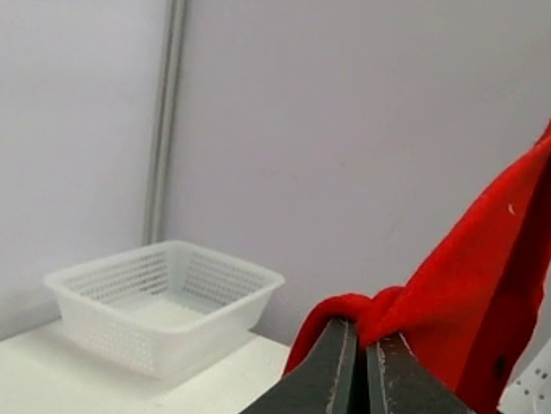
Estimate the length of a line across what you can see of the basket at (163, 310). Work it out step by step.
Physical size ≈ 37.0 cm
Opposite edges: (71, 338), (282, 278)
Apparent size = √((282 − 71)² + (338 − 278)²) = 219 px
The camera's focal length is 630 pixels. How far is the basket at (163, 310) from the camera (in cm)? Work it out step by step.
Distance = focal length × physical size ÷ apparent size = 630 × 37.0 ÷ 219 = 106.4 cm
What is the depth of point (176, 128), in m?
1.21
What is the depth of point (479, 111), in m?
0.99
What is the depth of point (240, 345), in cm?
109.5
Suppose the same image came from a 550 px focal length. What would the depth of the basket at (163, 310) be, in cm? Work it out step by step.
Distance = focal length × physical size ÷ apparent size = 550 × 37.0 ÷ 219 = 92.9 cm
